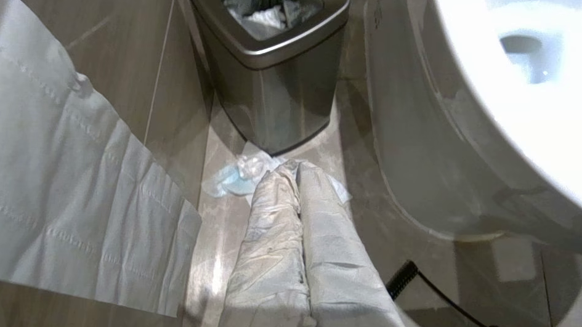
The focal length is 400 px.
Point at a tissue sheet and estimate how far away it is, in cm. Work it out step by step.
Location: (18, 193)
Edges: (3, 280), (43, 24)
Span in pixels = √((43 − 3)² + (280 − 24)²) = 259 px
True span ≈ 10.3 cm
Distance = focal length × true span ÷ span in pixels = 400 × 10.3 ÷ 259 = 15.9 cm
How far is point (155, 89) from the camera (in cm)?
53.2
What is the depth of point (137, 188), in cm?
26.3
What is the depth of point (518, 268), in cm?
68.8
